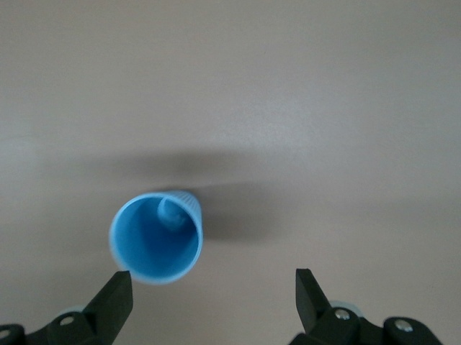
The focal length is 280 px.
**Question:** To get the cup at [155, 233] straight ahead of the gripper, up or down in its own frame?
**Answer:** down

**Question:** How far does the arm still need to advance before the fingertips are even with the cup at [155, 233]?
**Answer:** approx. 6.1 in

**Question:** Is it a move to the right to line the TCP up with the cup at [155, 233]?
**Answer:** nope

